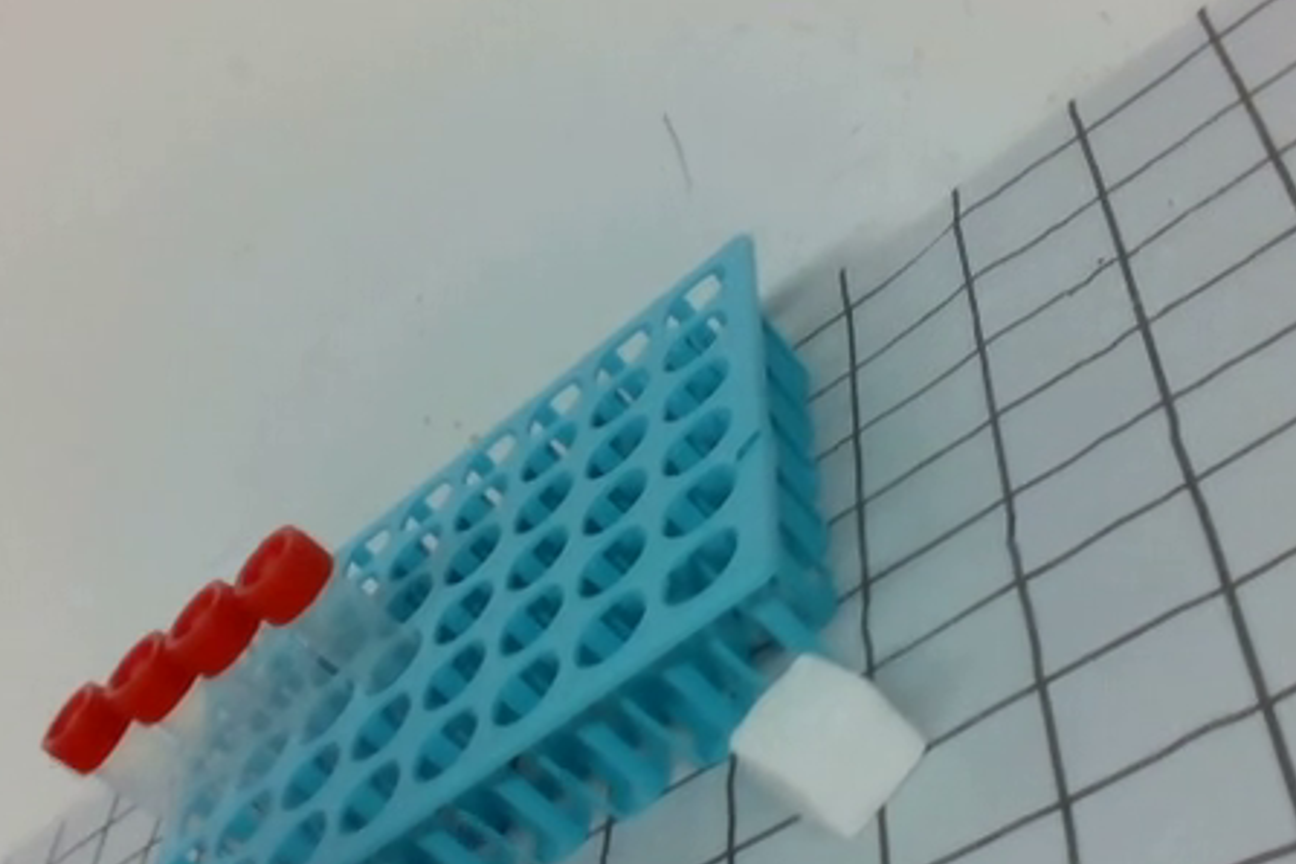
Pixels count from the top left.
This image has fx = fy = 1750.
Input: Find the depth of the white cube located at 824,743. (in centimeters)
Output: about 39.9 cm
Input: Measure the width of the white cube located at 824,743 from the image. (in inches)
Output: about 1.5 in
